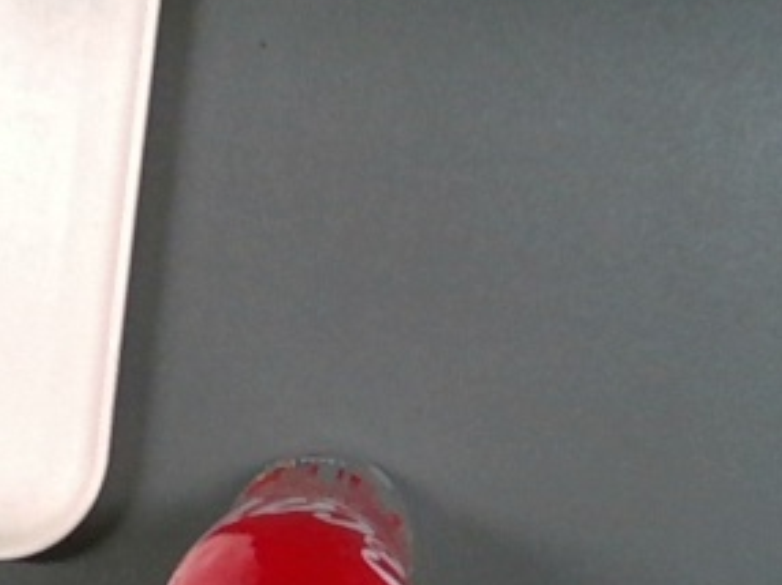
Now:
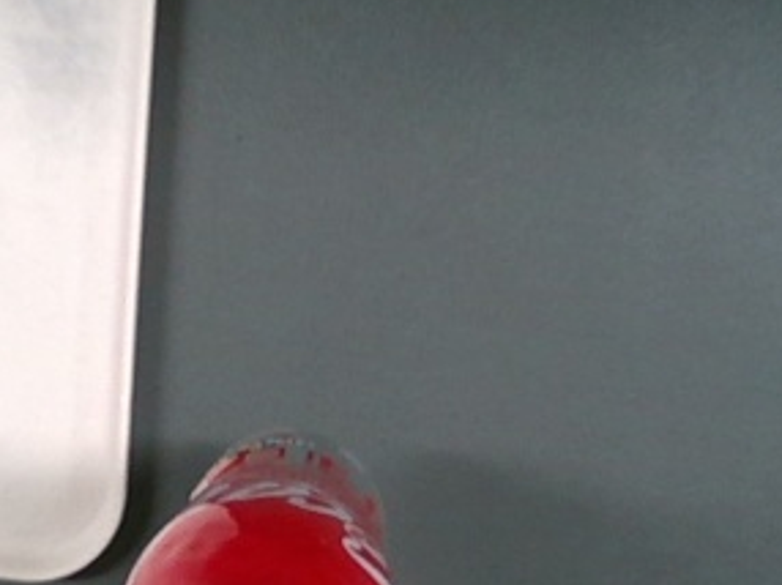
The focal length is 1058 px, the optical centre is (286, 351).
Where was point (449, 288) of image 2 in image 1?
[504, 229]
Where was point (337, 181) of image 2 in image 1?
[377, 99]
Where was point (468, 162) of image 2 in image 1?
[532, 82]
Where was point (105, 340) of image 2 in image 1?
[94, 275]
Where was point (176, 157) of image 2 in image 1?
[189, 64]
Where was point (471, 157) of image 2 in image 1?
[536, 76]
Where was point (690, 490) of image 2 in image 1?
out of view
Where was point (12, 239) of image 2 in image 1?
out of view
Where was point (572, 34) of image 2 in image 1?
out of view
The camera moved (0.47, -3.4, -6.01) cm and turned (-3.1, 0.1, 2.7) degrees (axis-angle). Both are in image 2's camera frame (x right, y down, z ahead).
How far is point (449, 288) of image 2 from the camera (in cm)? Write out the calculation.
In image 1: (504, 229)
Lens distortion: small
Corrected for the turn = (504, 229) rotated by (3.1, -0.1, -2.7) degrees = (496, 160)
Disparity in y = 160 - 288 = -128 px
Pixels from centre = 160 - 351 = -191 px
Depth = (focal length * move down - pixels from centre * move ahead) / disparity = (1058 * (-3.4) - (-191) * (-6.01)) / (-128) = (-3597.2 - 1147.91) / (-128) = -4745.11 / (-128) = 37.1 cm
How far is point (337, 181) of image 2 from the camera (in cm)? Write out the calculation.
In image 1: (377, 99)
Lens distortion: small
Corrected for the turn = (377, 99) rotated by (3.1, -0.1, -2.7) degrees = (363, 34)
Disparity in y = 34 - 181 = -147 px
Pixels from centre = 34 - 351 = -317 px
Depth = (focal length * move down - pixels from centre * move ahead) / disparity = (1058 * (-3.4) - (-317) * (-6.01)) / (-147) = (-3597.2 - 1905.17) / (-147) = -5502.37 / (-147) = 37.4 cm
